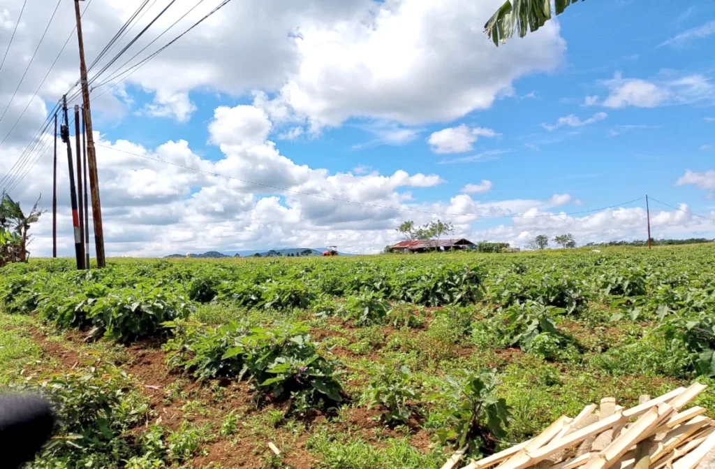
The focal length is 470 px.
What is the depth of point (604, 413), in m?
3.123
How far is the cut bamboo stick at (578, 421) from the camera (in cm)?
336.9
